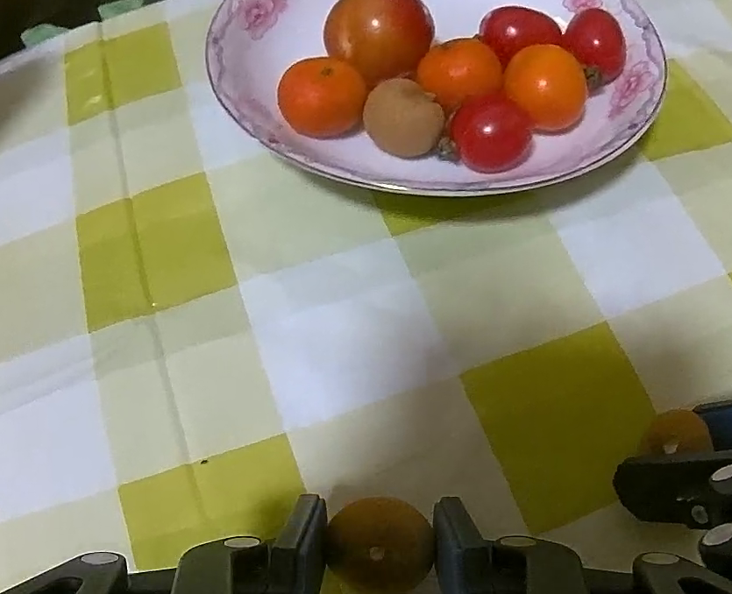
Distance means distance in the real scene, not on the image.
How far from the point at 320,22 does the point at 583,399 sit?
199mm

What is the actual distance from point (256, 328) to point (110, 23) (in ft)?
0.675

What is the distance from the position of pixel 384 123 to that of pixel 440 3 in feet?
0.350

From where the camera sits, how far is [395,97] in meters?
0.223

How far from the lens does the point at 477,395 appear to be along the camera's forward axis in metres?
0.198

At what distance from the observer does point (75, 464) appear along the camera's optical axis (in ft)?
0.612

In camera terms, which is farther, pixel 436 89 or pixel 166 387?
pixel 436 89

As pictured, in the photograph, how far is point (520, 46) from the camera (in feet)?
0.799

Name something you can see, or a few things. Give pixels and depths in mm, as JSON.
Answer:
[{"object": "counter", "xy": [174, 297], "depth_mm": 219}, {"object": "large tomato", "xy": [378, 30], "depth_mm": 232}, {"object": "flowered plate", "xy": [254, 24], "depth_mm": 263}]

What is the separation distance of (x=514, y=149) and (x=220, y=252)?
0.109 m

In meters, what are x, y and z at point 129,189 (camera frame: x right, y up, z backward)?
(-0.093, 0.044, -0.246)

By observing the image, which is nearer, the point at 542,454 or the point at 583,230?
the point at 542,454

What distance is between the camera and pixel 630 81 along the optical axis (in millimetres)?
237

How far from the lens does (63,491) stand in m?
0.182

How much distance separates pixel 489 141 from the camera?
219 mm

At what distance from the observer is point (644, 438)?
0.171 meters

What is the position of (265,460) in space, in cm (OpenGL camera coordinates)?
(-3.0, -4.8, -18.8)

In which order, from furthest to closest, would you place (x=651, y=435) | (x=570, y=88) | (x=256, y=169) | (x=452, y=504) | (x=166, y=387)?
1. (x=256, y=169)
2. (x=570, y=88)
3. (x=166, y=387)
4. (x=651, y=435)
5. (x=452, y=504)
